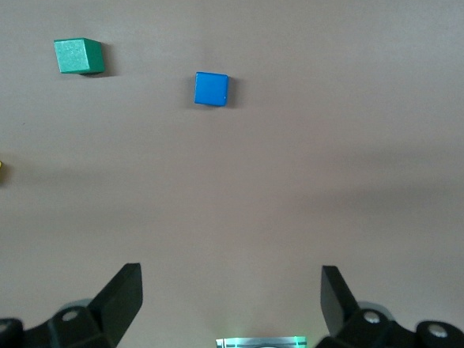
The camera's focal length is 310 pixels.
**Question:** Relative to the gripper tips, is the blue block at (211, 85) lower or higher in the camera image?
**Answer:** Higher.

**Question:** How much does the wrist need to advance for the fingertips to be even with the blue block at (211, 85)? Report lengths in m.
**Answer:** 0.339 meters.

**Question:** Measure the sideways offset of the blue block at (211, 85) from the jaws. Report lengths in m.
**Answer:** Left 0.055 meters.

